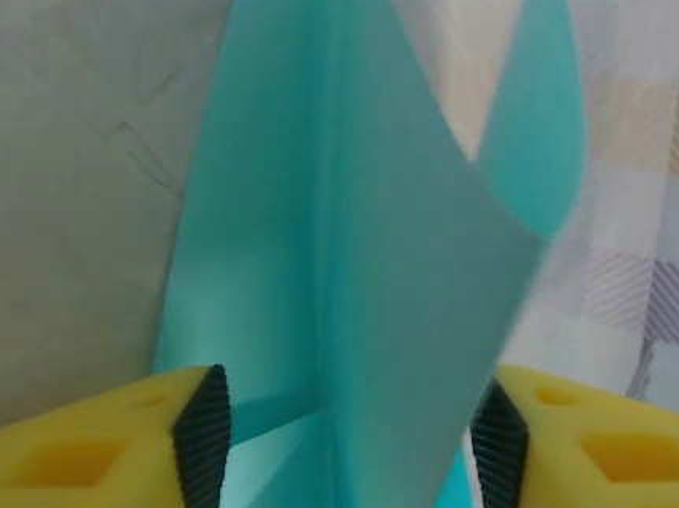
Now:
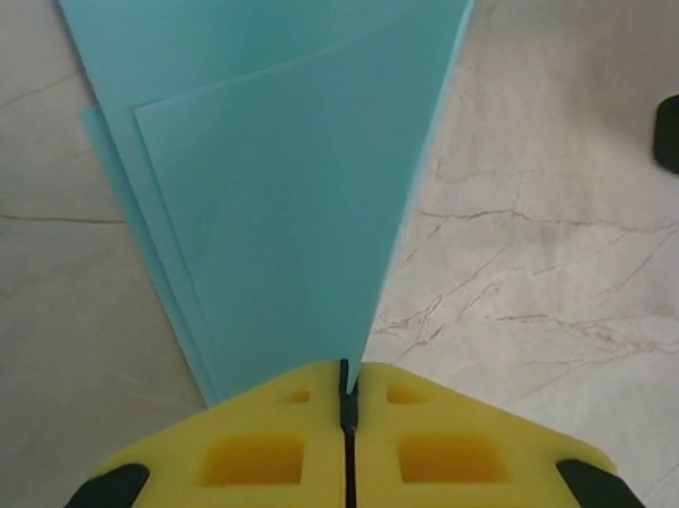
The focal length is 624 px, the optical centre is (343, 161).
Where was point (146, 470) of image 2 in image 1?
on the gripper
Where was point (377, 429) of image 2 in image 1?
on the gripper
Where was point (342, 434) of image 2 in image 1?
on the gripper
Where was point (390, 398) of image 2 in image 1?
on the gripper
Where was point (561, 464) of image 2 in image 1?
on the gripper
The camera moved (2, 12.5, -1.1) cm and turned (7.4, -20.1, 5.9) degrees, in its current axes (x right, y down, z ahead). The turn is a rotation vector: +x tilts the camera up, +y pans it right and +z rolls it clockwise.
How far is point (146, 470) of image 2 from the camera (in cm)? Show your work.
Same point in image 1: it moves with the camera, so can't triangulate
Estimated depth ~ 6.2 cm
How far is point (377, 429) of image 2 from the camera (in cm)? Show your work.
Same point in image 1: it moves with the camera, so can't triangulate
Estimated depth ~ 6.9 cm
